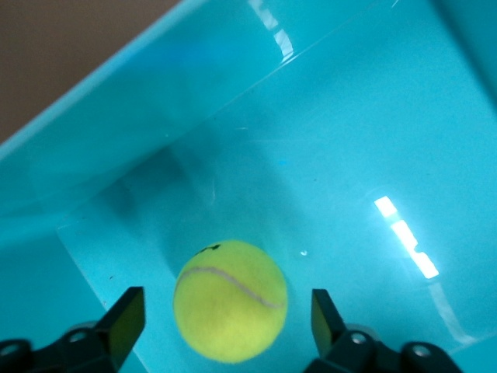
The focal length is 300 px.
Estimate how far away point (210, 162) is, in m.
0.196
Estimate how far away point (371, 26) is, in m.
0.172
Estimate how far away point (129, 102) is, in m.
0.122
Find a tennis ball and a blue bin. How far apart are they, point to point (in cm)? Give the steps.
Tennis ball: at (230, 293), depth ~ 14.9 cm
Blue bin: at (320, 132), depth ~ 18.4 cm
Offset in the image plane ~ 10.1 cm
Depth offset = 18.4 - 14.9 = 3.5 cm
Distance = sqrt(offset in the image plane**2 + depth offset**2) = sqrt(10.1**2 + 3.5**2) = 10.7 cm
